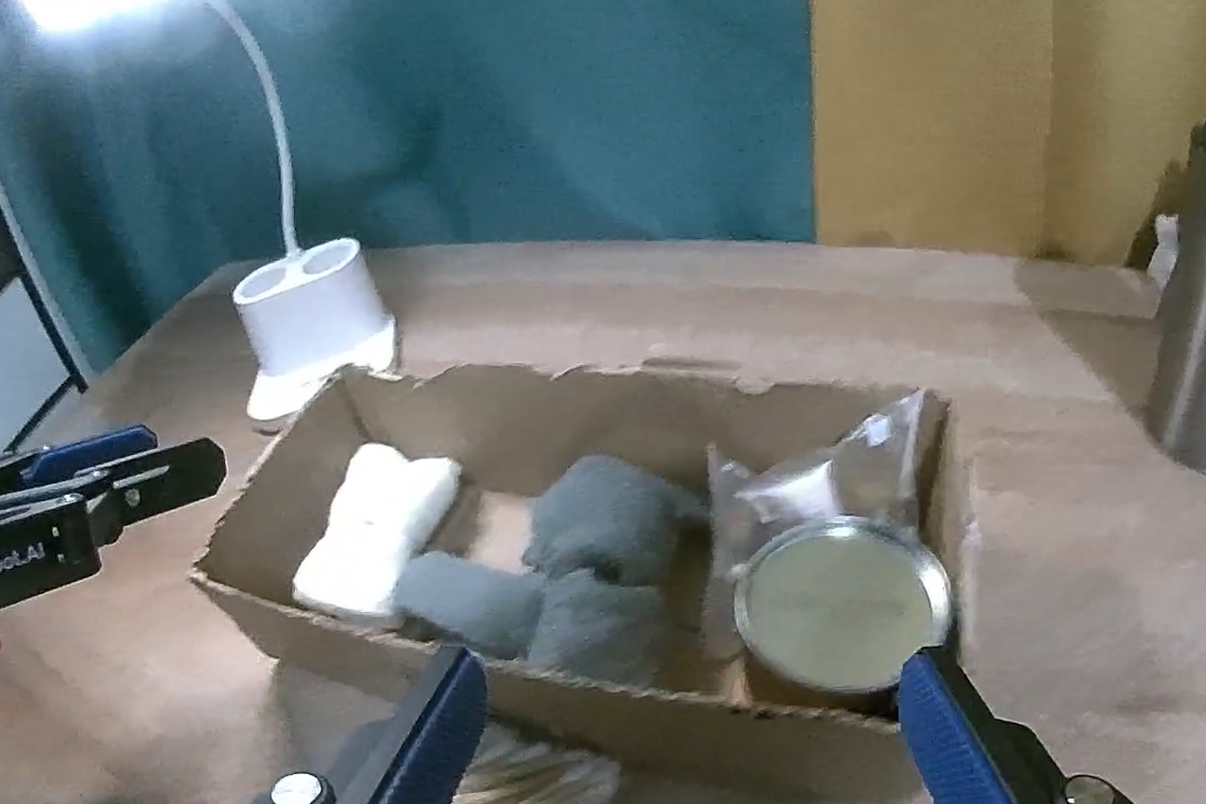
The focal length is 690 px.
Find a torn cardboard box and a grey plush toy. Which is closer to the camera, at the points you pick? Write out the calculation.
Torn cardboard box: at (513, 428), depth ~ 26.9 cm
Grey plush toy: at (611, 518), depth ~ 22.5 cm
Depths: 22.5 < 26.9
Closer: grey plush toy
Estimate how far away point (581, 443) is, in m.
0.266
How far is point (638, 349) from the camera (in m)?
0.382
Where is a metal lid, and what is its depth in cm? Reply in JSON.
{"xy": [833, 603], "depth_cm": 16.9}
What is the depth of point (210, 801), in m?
0.194
